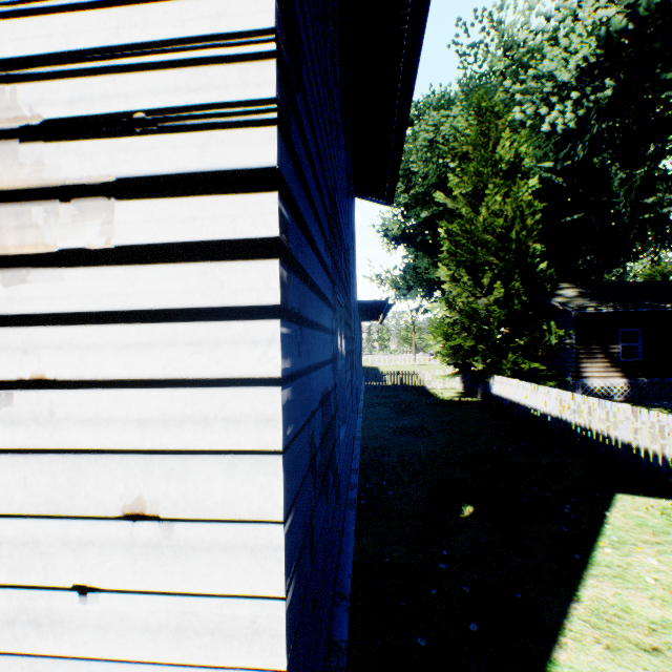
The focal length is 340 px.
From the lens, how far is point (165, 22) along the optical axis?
3.92ft

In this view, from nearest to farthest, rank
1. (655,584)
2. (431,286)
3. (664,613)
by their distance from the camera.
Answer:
(664,613) < (655,584) < (431,286)

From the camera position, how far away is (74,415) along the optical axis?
46.5 inches

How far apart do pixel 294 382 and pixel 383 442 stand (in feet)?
31.8

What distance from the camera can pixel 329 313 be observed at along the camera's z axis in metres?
2.62

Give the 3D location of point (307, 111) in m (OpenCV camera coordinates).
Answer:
(-0.15, -1.20, 1.79)

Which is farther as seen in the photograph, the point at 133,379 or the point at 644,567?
the point at 644,567

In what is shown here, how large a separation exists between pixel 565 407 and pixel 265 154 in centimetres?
1170

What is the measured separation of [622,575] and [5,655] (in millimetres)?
6015

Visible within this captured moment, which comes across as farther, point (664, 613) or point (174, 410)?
point (664, 613)

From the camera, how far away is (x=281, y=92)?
1.23 meters

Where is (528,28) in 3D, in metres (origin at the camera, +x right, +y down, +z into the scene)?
(15.70, -25.02, 27.38)

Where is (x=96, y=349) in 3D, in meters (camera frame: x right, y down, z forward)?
(-0.84, 0.05, 1.18)

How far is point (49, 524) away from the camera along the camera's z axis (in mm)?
1178

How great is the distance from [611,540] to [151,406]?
676 cm

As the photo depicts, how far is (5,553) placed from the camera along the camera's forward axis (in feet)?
3.90

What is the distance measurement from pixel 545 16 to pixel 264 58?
66.6 feet

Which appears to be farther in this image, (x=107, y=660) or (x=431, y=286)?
(x=431, y=286)

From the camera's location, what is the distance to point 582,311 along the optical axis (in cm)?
1588

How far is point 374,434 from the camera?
11.4m

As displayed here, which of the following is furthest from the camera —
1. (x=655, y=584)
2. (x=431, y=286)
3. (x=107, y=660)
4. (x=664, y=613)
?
(x=431, y=286)

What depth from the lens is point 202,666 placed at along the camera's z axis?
1113 millimetres

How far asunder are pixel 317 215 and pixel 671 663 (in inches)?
199
